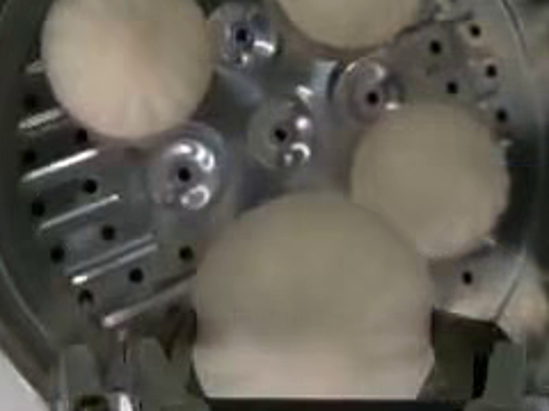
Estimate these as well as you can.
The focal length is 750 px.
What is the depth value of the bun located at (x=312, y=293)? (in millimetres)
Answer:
229 mm or so.
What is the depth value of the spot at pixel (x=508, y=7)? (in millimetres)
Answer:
377 mm or so.
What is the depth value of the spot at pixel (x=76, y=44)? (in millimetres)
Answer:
295 mm or so.
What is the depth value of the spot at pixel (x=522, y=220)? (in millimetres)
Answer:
381 mm or so.
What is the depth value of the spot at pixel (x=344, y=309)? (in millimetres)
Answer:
228 mm or so.
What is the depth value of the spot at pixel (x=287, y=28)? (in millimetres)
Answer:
359 mm or so.
